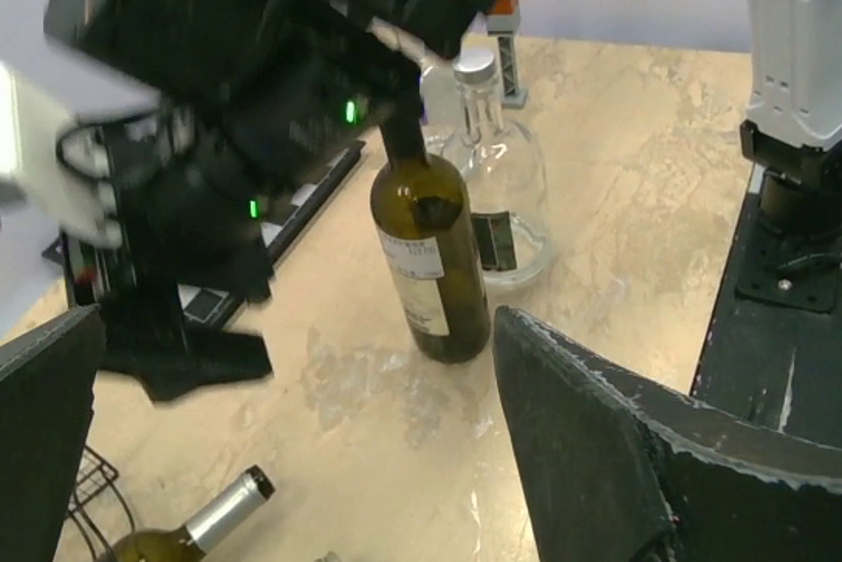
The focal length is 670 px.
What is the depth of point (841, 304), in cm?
53.8
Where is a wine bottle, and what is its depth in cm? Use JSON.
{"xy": [178, 545], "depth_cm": 49.3}
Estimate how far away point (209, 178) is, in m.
0.25
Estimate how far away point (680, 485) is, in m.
0.07
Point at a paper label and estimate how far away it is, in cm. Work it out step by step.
Location: (410, 254)
Opposite edges: (385, 252), (441, 262)
Apparent span = sqrt((441 - 385)^2 + (262 - 252)^2) = 57 px
True span: about 4.3 cm
Distance from the camera = focal length * true span / apparent span = 670 * 4.3 / 57 = 50.5 cm
